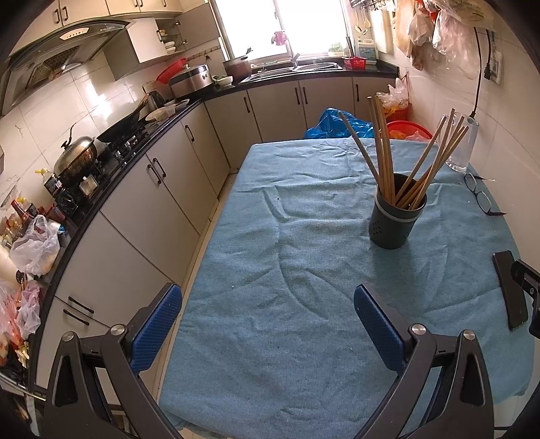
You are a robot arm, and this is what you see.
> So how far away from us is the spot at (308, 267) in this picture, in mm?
320 millimeters from the camera.
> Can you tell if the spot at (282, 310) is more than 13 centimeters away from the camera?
yes
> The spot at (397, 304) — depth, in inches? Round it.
10 inches, roughly.
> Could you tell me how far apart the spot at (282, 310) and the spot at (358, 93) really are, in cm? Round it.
I get 142 centimeters.
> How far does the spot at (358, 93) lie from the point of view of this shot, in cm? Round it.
110 centimeters from the camera.
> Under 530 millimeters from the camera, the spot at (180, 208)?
no
